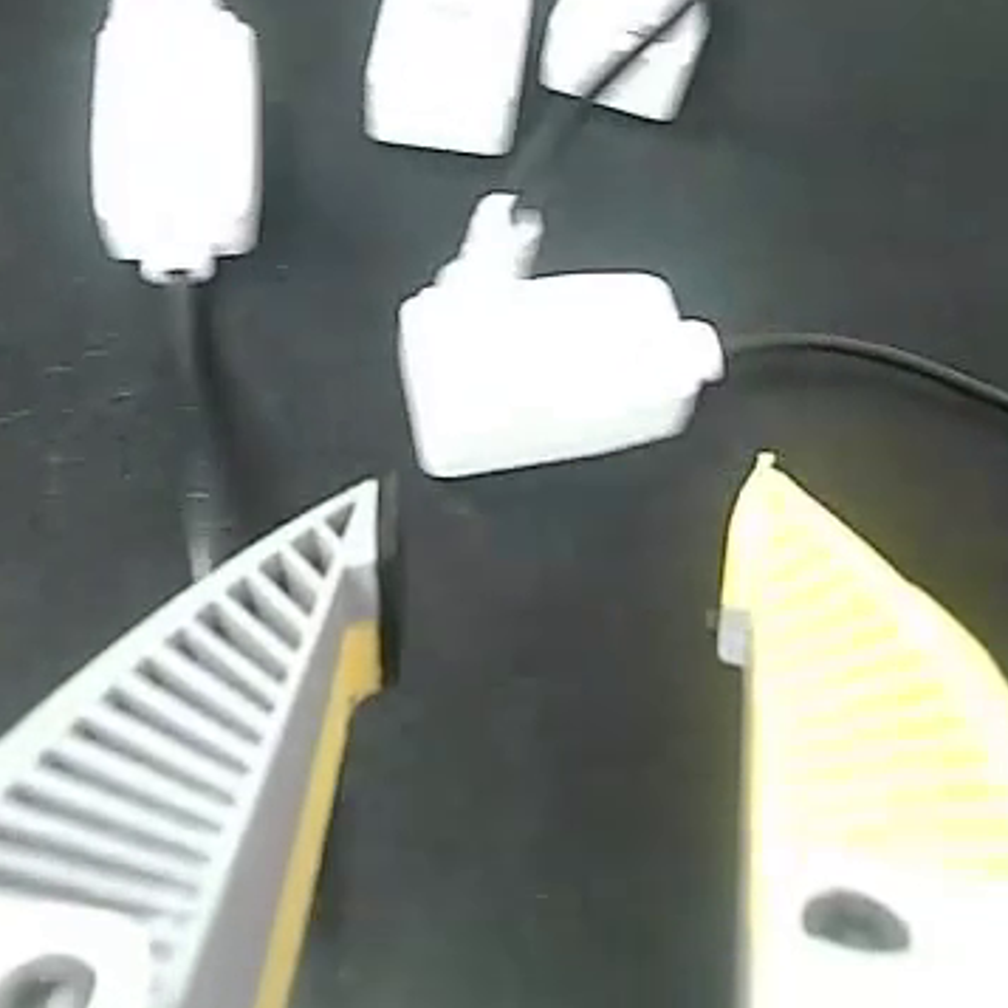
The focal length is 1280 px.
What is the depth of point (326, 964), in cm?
18.6
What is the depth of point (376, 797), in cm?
19.9
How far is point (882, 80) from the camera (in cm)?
29.5
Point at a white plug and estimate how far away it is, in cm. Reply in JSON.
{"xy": [450, 43], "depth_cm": 25.8}
